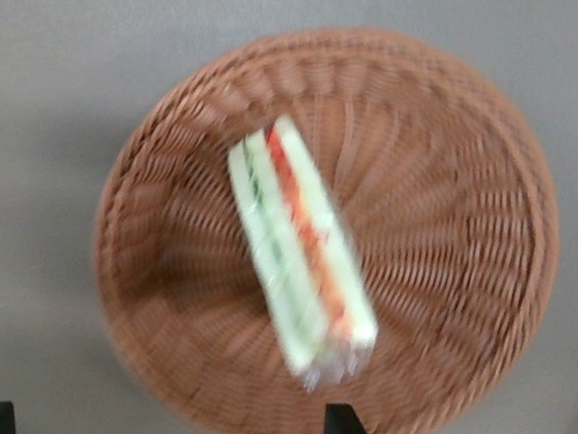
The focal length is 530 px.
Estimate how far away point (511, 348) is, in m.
0.346
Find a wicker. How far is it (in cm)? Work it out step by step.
Pixel: (454, 183)
Opposite edges: (95, 265), (556, 219)
Span in pixels = √((556 - 95)² + (265 - 219)²) = 463 px
Real span ≈ 28.8 cm
Depth = focal length · real span / span in pixels = 530 · 28.8 / 463 = 33.0 cm
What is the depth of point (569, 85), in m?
0.345
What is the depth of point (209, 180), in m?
0.365
